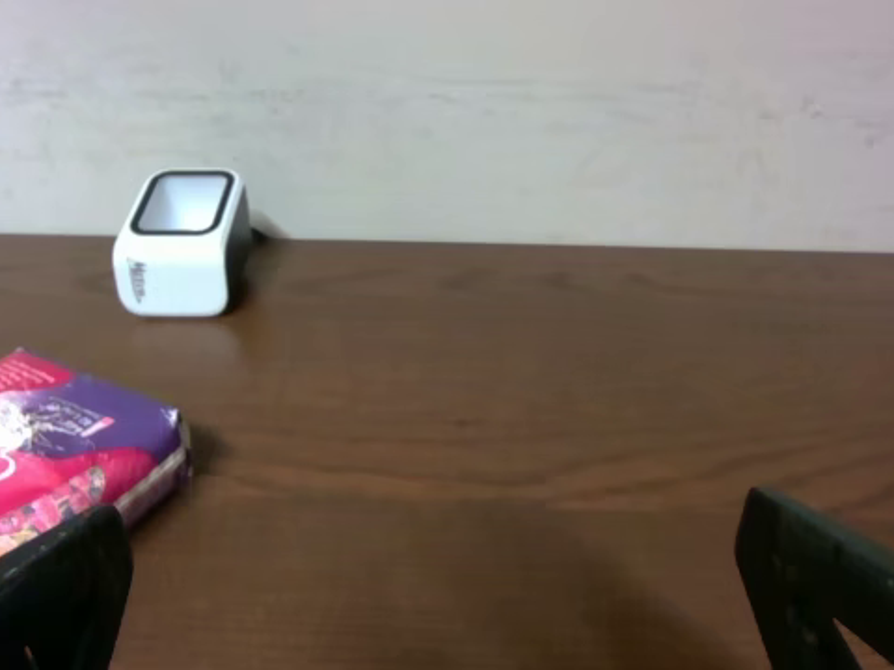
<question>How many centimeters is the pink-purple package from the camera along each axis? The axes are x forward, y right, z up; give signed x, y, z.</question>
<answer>(26.7, -17.4, -5.0)</answer>
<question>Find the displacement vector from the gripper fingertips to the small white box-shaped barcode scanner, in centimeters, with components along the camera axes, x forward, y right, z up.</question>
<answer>(36.7, -18.0, 10.5)</answer>
